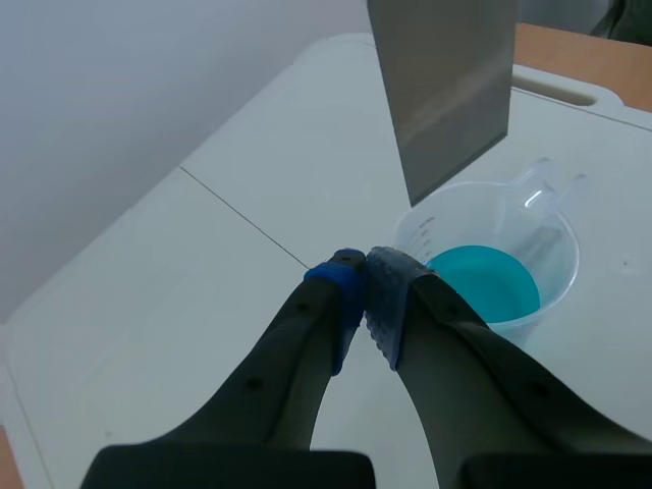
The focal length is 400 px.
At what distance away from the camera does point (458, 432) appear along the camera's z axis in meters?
0.081

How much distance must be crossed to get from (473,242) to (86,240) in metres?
0.535

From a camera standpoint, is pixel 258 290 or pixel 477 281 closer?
pixel 477 281

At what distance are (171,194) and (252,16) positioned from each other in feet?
1.085

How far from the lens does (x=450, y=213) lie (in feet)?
0.827

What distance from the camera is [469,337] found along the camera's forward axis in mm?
80

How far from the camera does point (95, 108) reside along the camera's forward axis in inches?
19.67

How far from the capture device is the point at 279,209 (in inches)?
14.91

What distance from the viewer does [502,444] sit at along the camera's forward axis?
67mm

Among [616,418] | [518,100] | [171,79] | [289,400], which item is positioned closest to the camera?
[289,400]

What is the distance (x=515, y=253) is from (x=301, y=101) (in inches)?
11.79

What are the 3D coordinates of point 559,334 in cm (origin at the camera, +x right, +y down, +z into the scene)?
(14.8, 5.3, 25.5)

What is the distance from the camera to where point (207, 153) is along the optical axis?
0.453 meters

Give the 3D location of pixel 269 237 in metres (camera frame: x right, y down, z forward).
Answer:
(-0.054, -0.013, 0.366)

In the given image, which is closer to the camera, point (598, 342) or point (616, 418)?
point (616, 418)

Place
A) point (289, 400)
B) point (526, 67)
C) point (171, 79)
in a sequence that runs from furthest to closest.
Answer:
point (171, 79), point (526, 67), point (289, 400)

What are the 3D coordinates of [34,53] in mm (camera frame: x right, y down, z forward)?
(-323, -218, 434)

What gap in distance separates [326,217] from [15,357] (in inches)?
12.73

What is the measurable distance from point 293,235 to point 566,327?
220mm

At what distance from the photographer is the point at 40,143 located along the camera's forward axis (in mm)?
475

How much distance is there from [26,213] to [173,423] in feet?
1.230

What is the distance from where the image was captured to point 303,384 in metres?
0.077

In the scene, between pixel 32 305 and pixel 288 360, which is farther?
pixel 32 305
